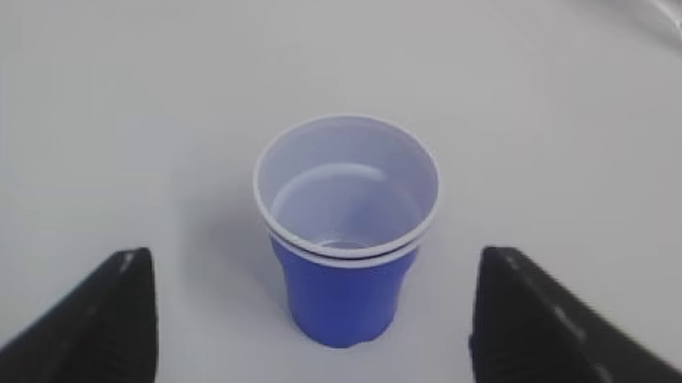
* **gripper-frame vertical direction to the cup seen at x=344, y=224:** down
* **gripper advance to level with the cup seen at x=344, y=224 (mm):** 166
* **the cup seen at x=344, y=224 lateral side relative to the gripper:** right
